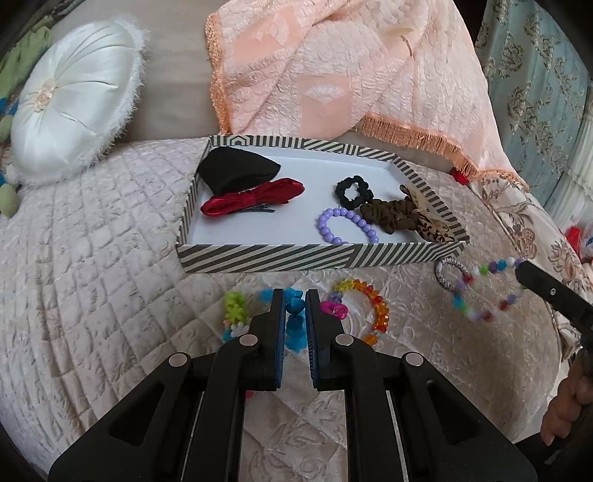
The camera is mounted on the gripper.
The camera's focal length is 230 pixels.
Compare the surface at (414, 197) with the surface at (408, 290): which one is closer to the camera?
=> the surface at (408, 290)
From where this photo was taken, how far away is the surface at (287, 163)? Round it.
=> 12 inches
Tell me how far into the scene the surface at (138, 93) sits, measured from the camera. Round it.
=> 10 inches
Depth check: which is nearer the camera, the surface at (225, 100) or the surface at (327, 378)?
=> the surface at (327, 378)
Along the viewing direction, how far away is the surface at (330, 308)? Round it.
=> 6 inches
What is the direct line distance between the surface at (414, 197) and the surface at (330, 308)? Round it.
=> 7 inches
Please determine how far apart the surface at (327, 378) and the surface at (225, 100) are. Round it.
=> 16 inches
